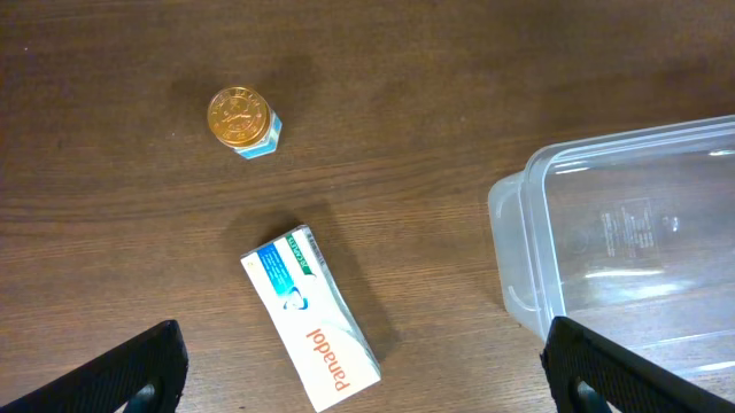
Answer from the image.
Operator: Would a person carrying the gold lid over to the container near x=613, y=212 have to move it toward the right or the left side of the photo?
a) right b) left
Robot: a)
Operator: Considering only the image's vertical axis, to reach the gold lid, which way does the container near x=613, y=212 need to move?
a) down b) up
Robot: b)
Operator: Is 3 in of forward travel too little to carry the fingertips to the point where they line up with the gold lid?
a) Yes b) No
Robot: a)
